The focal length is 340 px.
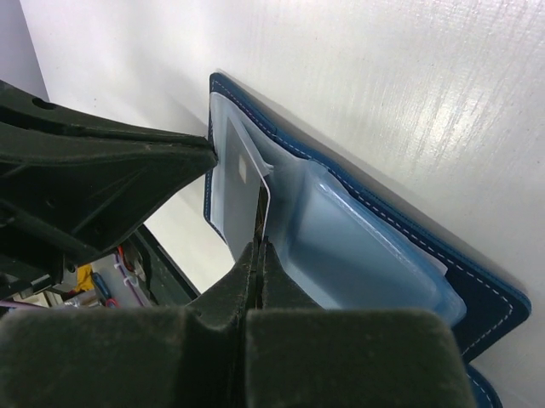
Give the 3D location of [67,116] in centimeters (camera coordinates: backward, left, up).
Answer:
(-15.1, 9.4, 4.1)

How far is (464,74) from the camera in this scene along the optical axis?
8.6cm

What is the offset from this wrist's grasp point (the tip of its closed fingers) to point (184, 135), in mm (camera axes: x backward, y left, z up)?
(-27, 42, 57)

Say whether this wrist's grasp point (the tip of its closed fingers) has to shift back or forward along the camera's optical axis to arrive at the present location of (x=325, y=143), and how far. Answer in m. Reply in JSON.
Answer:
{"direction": "back", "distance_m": 0.020}

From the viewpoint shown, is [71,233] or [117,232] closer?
[71,233]

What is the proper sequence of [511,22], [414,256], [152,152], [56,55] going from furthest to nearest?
[56,55]
[152,152]
[414,256]
[511,22]

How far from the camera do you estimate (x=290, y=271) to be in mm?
153

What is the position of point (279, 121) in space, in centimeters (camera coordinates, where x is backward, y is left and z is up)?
(-14.5, -0.2, 3.7)

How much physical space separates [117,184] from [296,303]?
0.122 metres

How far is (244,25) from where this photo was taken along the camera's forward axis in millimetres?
141

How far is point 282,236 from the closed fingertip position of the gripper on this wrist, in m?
0.011

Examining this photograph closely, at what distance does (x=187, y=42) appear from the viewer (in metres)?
0.178

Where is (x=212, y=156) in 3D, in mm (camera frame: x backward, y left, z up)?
(-179, 33, 26)

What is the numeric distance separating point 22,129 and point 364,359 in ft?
0.508

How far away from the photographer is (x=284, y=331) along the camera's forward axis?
0.033m

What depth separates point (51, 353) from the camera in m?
0.032

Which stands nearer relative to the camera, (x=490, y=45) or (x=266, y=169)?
(x=490, y=45)

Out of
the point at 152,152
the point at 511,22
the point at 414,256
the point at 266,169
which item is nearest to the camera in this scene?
the point at 511,22

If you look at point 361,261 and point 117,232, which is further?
point 117,232

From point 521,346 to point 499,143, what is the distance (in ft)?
0.203

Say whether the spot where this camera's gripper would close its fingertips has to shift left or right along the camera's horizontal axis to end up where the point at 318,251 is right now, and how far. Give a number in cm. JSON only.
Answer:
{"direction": "right", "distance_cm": 2.4}

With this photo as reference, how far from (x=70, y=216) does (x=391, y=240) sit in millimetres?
146

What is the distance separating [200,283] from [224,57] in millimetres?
195

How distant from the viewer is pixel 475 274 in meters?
0.096

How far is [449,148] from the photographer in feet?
0.313

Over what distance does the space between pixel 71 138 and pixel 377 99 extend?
12.7 cm

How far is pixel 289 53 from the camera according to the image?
0.128 m
